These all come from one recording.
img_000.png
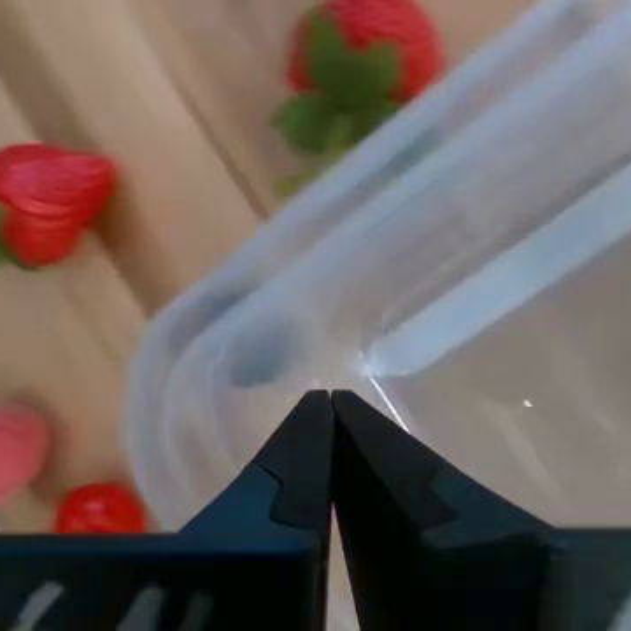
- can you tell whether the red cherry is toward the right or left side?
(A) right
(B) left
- (B) left
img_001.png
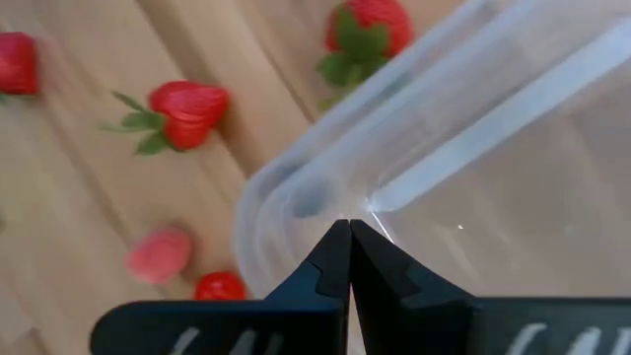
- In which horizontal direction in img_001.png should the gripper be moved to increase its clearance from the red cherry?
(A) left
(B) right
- (B) right
